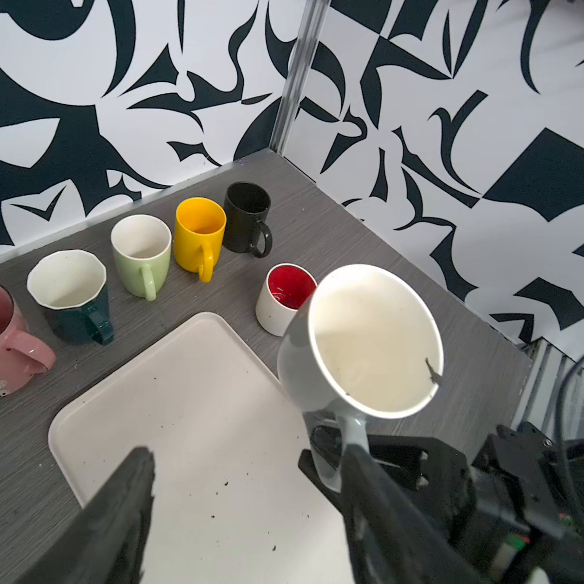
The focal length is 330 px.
Should the camera pan right to bring the pale green ceramic mug to the centre of the shot?

no

Would a gripper entering from the left border of the photo reach the pale green ceramic mug sooner than one entering from the right border?

yes

